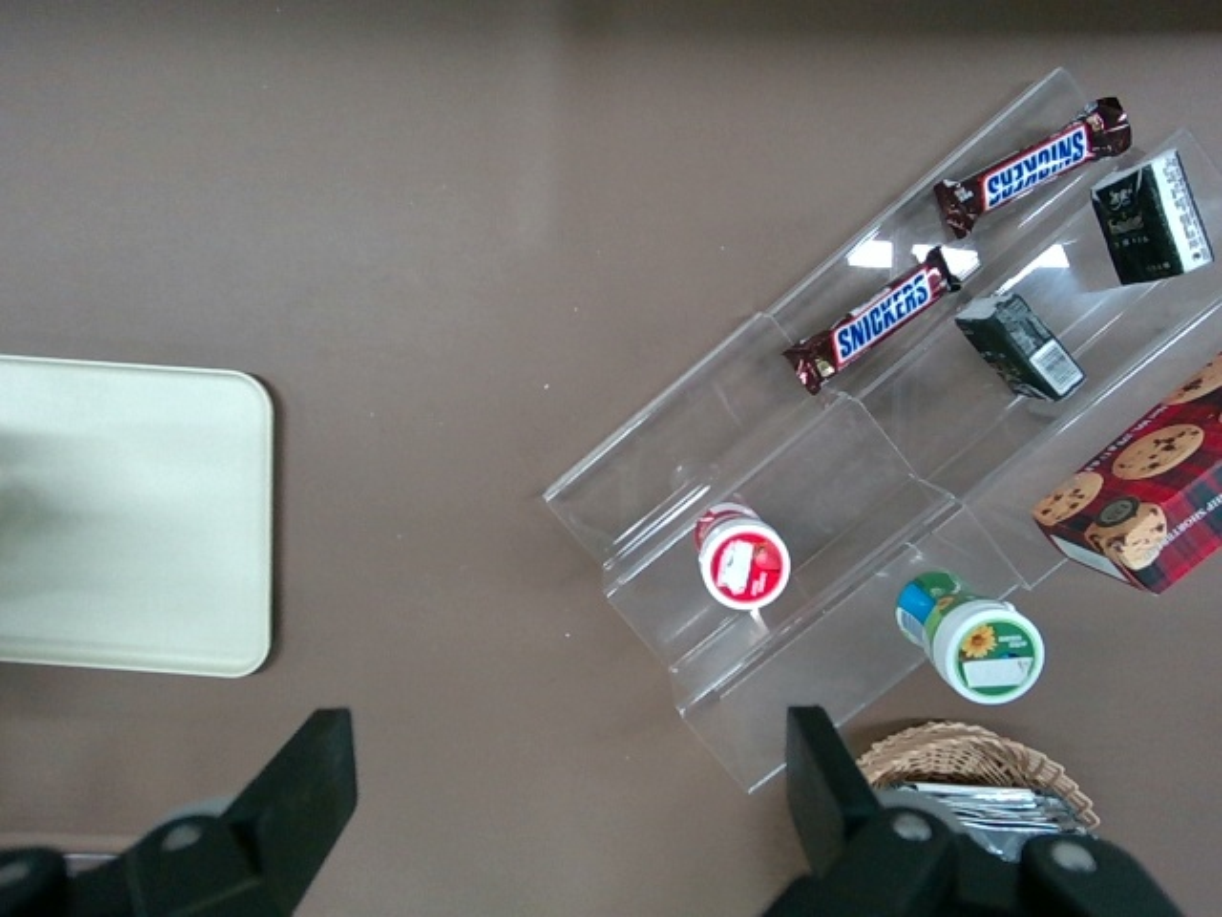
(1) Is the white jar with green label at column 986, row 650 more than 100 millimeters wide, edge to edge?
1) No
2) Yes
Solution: 1
